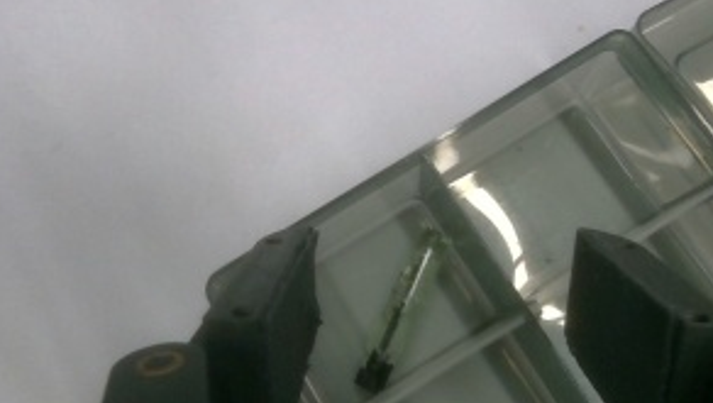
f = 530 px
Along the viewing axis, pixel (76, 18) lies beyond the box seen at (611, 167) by 36 mm.
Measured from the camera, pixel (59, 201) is 190 mm away.
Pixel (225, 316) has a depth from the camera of 73 mm.
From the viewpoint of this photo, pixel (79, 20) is 206 mm away.
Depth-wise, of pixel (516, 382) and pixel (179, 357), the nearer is pixel (179, 357).
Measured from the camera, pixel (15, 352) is 180 mm away.
